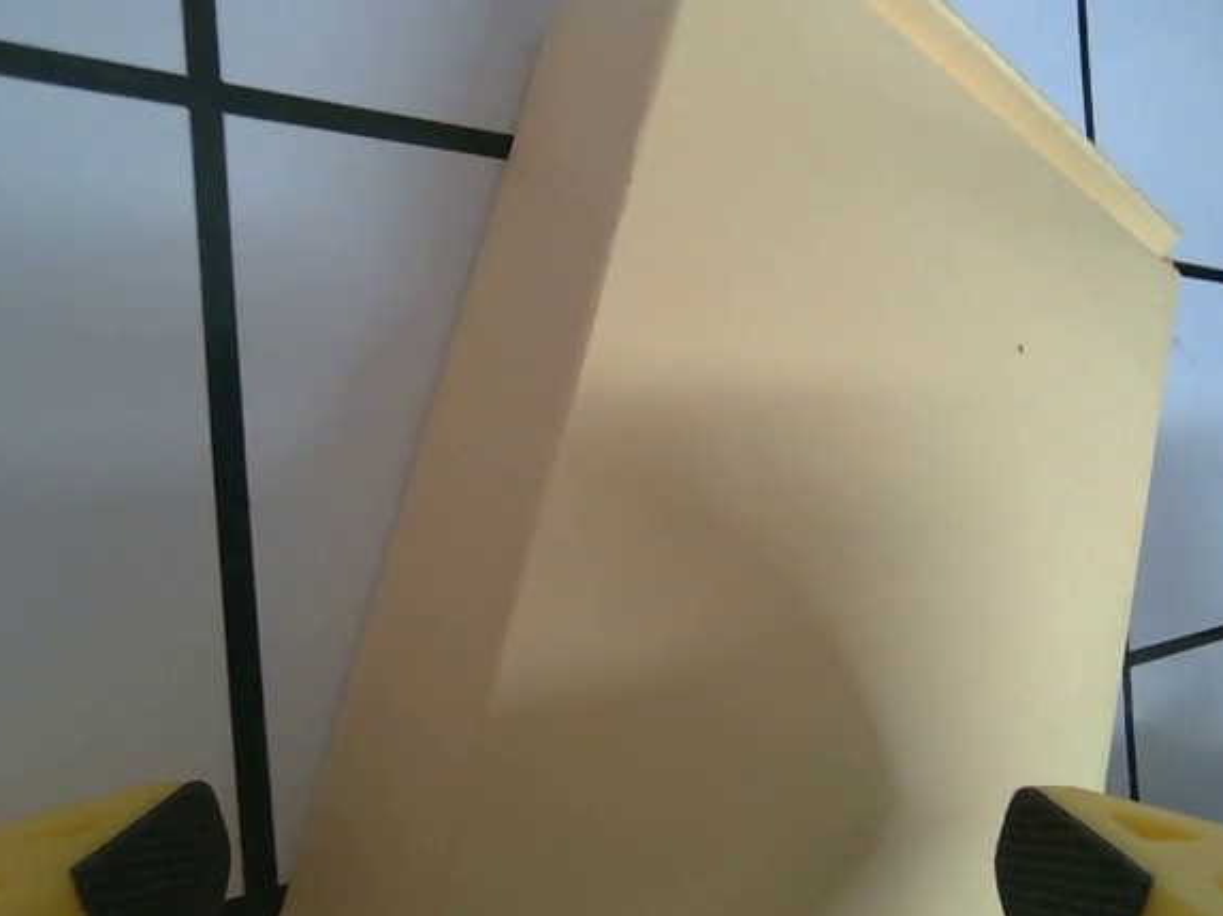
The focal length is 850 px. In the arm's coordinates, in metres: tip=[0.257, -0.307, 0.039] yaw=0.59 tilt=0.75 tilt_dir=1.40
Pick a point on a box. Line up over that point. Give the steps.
Box: at (818, 534)
Going straight down, the gripper lands at: (612, 824)
Error right in the image ≈ 0.029 m
Error up in the image ≈ 0.032 m
Image right, in the arm's axes = (cos(yaw), sin(yaw)) = (cos(0.59), sin(0.59)) = (0.831, 0.556)
Image up, in the arm's axes = (-sin(yaw), cos(yaw)) = (-0.556, 0.831)
Move = error right × image right + error up × image up = 0.029 × (0.831, 0.556) + 0.032 × (-0.556, 0.831) = (0.006, 0.043) m
Goal = tip + move = (0.257, -0.307) + (0.006, 0.043) = (0.263, -0.264) m
Length of the move = √(0.006² + 0.043²) = 0.043 m
Lined up already (within 0.02 m)? 0.043 ≥ 0.02, so no
